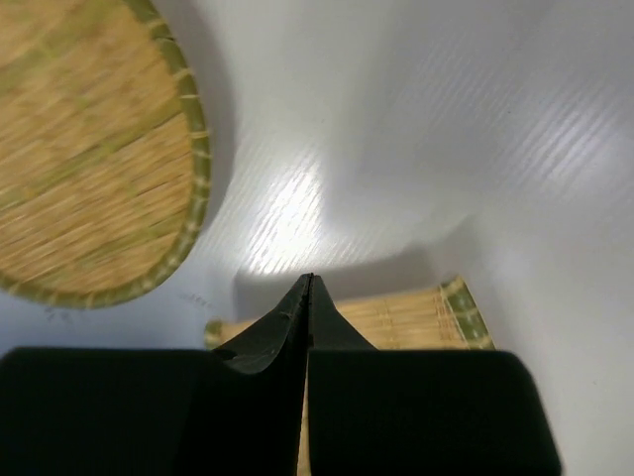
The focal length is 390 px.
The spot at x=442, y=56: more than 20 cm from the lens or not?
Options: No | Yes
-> No
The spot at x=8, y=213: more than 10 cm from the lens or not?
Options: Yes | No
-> Yes
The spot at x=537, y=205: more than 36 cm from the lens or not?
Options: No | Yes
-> No
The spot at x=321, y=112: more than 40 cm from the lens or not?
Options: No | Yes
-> No
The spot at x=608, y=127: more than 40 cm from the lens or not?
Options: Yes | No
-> No
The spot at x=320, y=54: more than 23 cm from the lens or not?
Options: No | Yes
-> No
